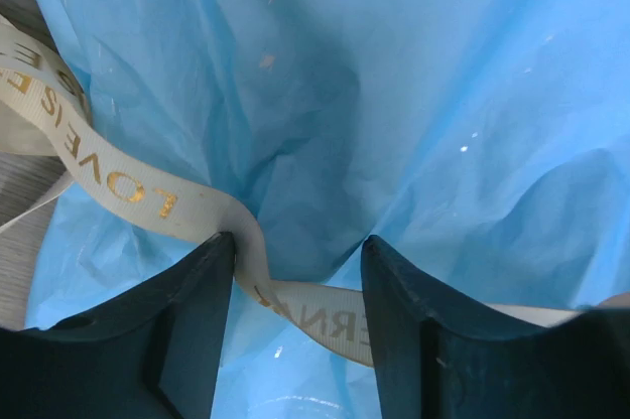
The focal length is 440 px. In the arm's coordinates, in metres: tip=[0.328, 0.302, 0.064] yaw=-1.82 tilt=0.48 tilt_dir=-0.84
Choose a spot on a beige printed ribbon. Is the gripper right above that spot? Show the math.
Beige printed ribbon: pixel (10, 88)
Where the gripper would land: (294, 242)
Gap right in the picture ≈ -0.077 m
Gap up in the picture ≈ 0.054 m
Picture right, in the arm's axes = (cos(yaw), sin(yaw)) = (cos(-1.82), sin(-1.82)) = (-0.247, -0.969)
Picture up, in the arm's axes = (-sin(yaw), cos(yaw)) = (0.969, -0.247)
Move = gap right × picture right + gap up × picture up = -0.077 × (-0.247, -0.969) + 0.054 × (0.969, -0.247) = (0.071, 0.061) m
New position = tip + move = (0.328, 0.302) + (0.071, 0.061) = (0.399, 0.363) m
Distance to move = √(0.071² + 0.061²) = 0.094 m
Lined up (within 0.02 m)? 0.094 ≥ 0.02, so no
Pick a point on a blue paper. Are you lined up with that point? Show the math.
Blue paper: pixel (461, 99)
Where the gripper would land: (294, 242)
Gap right in the picture ≈ 0.050 m
Gap up in the picture ≈ 0.049 m
Picture right, in the arm's axes = (cos(yaw), sin(yaw)) = (cos(-1.82), sin(-1.82)) = (-0.247, -0.969)
Picture up, in the arm's axes = (-sin(yaw), cos(yaw)) = (0.969, -0.247)
Move = gap right × picture right + gap up × picture up = 0.050 × (-0.247, -0.969) + 0.049 × (0.969, -0.247) = (0.035, -0.061) m
New position = tip + move = (0.328, 0.302) + (0.035, -0.061) = (0.363, 0.241) m
Distance to move = √(0.035² + (-0.061)²) = 0.070 m
Lined up (within 0.02 m)? 0.070 ≥ 0.02, so no
